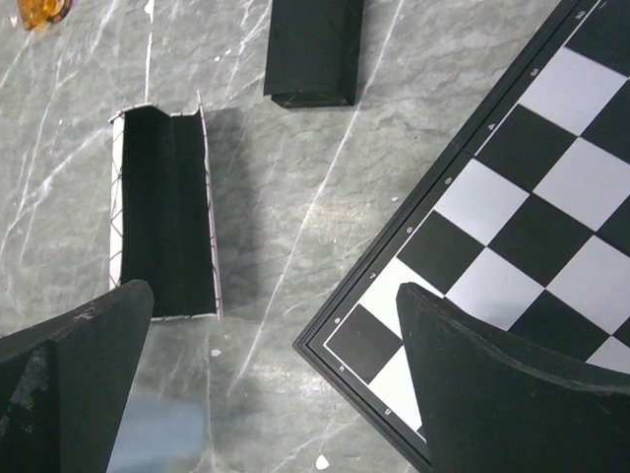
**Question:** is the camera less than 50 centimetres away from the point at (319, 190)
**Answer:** Yes

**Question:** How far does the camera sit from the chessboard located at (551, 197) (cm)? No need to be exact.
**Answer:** Roughly 23 centimetres

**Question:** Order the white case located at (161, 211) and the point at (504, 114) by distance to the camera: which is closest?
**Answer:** The point at (504, 114)

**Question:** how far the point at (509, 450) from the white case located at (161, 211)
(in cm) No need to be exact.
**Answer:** Roughly 29 centimetres

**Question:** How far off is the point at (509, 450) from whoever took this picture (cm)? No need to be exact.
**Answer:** Roughly 8 centimetres

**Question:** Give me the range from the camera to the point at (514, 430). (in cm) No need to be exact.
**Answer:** Roughly 7 centimetres

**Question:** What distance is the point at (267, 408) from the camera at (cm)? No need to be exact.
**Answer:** Roughly 30 centimetres

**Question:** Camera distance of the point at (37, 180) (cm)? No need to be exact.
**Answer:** Roughly 39 centimetres

